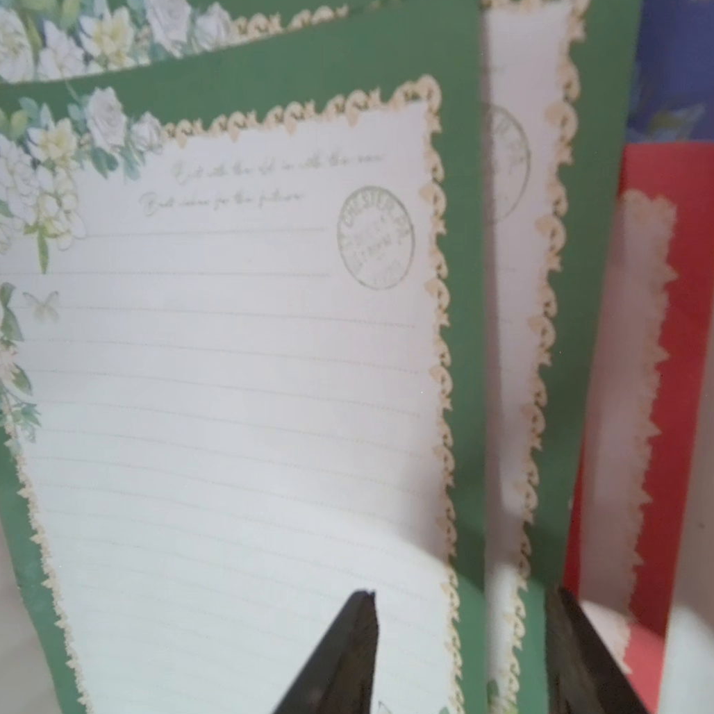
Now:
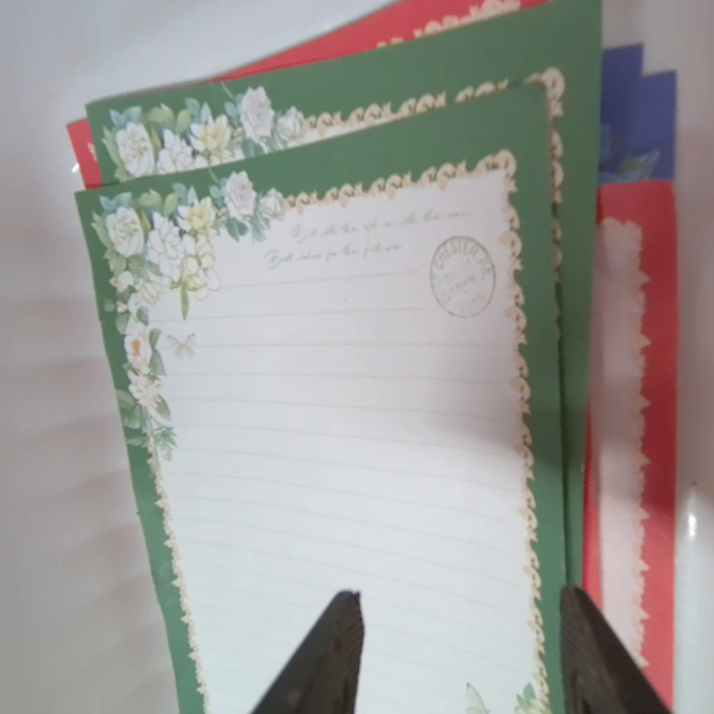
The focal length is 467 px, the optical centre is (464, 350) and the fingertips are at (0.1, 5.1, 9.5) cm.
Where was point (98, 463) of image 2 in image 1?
out of view
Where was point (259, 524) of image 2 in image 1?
[143, 523]
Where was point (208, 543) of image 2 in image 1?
[84, 539]
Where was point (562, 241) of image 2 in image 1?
[568, 216]
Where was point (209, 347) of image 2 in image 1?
[76, 309]
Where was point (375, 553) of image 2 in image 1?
[278, 557]
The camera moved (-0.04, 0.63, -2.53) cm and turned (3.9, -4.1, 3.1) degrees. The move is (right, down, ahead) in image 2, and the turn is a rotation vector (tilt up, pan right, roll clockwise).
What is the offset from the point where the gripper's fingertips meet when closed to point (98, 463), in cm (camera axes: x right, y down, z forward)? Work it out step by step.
Same point in image 1: out of view, so can't triangulate
Estimated depth ≈ 18.8 cm
Right of the camera ≈ -14.7 cm
Down from the camera ≈ 4.3 cm
From the fingertips = (right, down, depth) - fingertips = (-14.7, 4.3, 18.8) - (0.1, 5.1, 9.5) = (-14.8, -0.8, 9.3) cm
If I closed now, would that point be between the fingertips? no
